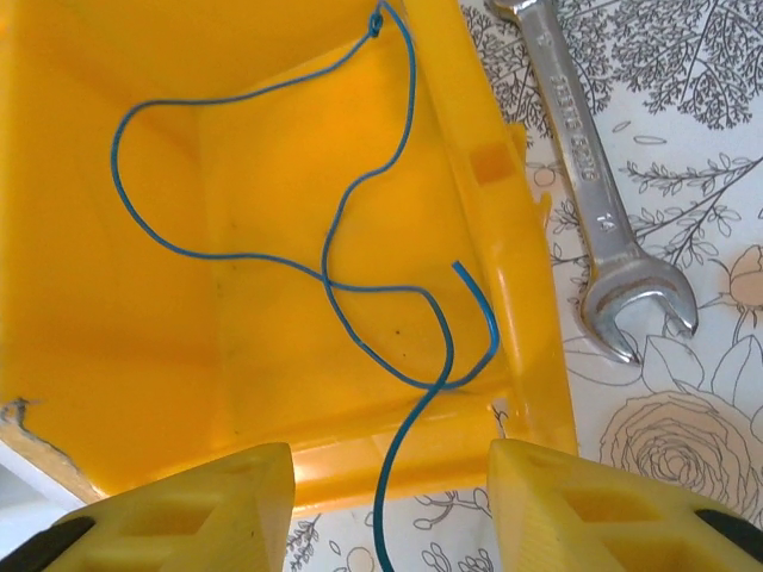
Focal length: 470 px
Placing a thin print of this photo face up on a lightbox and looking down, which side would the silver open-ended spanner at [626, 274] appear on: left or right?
right
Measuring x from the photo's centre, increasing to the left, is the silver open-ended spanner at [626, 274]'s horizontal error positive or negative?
negative
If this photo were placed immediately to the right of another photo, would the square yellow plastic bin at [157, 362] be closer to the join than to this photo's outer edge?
yes
